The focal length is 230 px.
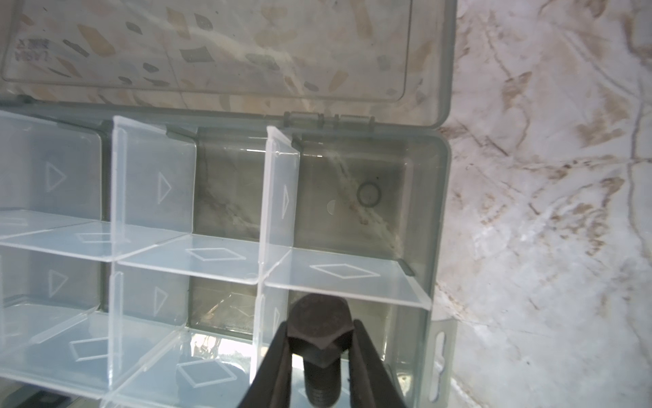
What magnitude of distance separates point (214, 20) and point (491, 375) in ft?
0.928

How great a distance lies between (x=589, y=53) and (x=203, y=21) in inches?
9.25

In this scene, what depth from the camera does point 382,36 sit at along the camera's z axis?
142 mm

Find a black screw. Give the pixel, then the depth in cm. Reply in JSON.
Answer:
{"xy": [318, 313], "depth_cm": 8.7}

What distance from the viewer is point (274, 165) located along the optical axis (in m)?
0.103

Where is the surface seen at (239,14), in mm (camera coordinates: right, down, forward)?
(-55, -116, 152)

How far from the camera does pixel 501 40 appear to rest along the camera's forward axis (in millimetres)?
134

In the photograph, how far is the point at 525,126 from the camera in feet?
0.442

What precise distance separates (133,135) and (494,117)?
7.78 inches

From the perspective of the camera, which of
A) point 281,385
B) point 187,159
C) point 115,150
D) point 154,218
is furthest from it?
point 187,159

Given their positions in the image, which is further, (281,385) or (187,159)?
(187,159)

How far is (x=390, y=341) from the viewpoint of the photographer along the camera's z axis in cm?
15.2

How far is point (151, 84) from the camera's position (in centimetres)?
16.3

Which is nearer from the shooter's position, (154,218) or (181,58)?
(154,218)

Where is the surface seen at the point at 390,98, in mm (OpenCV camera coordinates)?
(43, -61, 143)

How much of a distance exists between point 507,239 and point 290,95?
0.160m

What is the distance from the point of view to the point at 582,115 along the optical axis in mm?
131

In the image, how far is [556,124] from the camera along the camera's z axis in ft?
0.435

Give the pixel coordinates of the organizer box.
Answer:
(439, 213)
